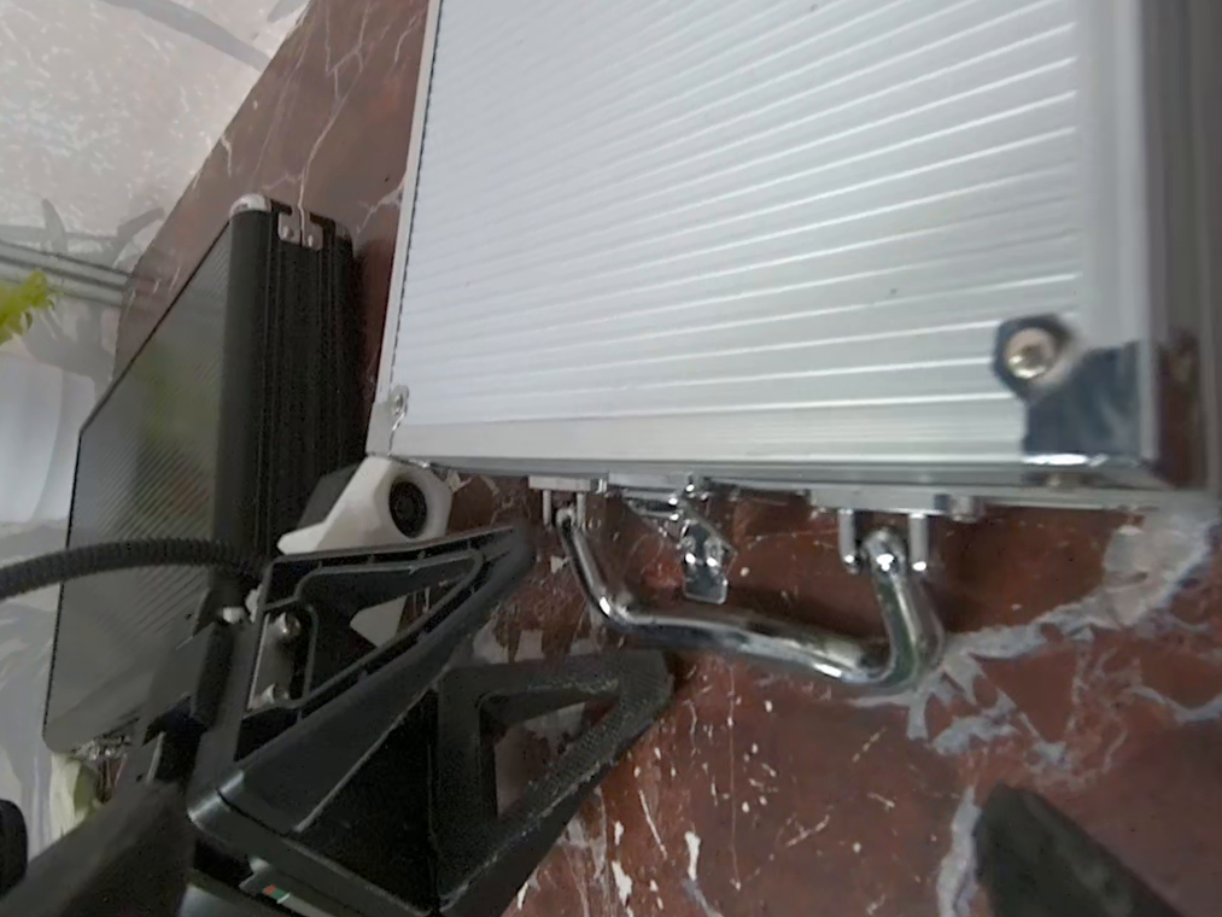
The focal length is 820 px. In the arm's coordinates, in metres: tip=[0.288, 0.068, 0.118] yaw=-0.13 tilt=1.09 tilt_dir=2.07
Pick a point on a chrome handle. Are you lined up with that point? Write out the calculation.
Chrome handle: at (893, 663)
Where the gripper would land, going straight down: (988, 761)
Error right in the image ~ -0.013 m
Error up in the image ~ 0.017 m
Image right, in the arm's axes = (cos(yaw), sin(yaw)) = (cos(-0.13), sin(-0.13)) = (0.992, -0.130)
Image up, in the arm's axes = (-sin(yaw), cos(yaw)) = (0.130, 0.992)
Move = error right * image right + error up * image up = -0.013 * (0.992, -0.130) + 0.017 * (0.130, 0.992) = (-0.011, 0.019) m
Target = tip + move = (0.288, 0.068) + (-0.011, 0.019) = (0.277, 0.087) m
Distance to move = sqrt((-0.011)**2 + 0.019**2) = 0.022 m
Lined up (within 0.02 m)? 0.022 >= 0.02, so no
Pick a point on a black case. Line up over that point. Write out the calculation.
Black case: at (226, 416)
Where the gripper would land, going straight down: (988, 761)
Error right in the image ~ -0.274 m
Error up in the image ~ 0.109 m
Image right, in the arm's axes = (cos(yaw), sin(yaw)) = (cos(-0.13), sin(-0.13)) = (0.992, -0.130)
Image up, in the arm's axes = (-sin(yaw), cos(yaw)) = (0.130, 0.992)
Move = error right * image right + error up * image up = -0.274 * (0.992, -0.130) + 0.109 * (0.130, 0.992) = (-0.258, 0.144) m
Target = tip + move = (0.288, 0.068) + (-0.258, 0.144) = (0.030, 0.212) m
Distance to move = sqrt((-0.258)**2 + 0.144**2) = 0.295 m
Lined up already (within 0.02 m)? 0.295 >= 0.02, so no
